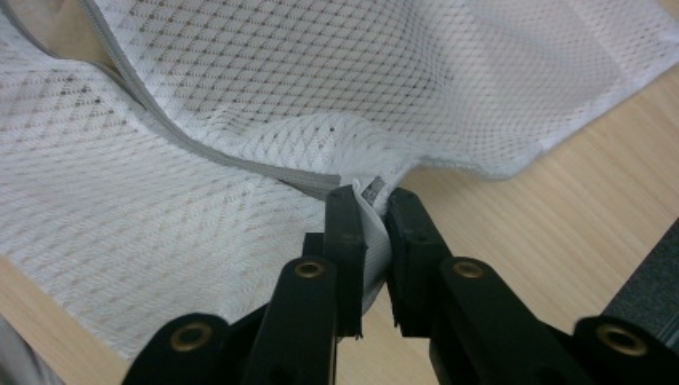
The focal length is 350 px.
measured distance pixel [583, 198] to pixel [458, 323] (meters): 0.286
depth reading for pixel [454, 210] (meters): 0.273
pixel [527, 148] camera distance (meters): 0.280
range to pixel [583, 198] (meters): 0.282
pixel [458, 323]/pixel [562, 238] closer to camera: pixel [458, 323]
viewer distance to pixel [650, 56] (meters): 0.298
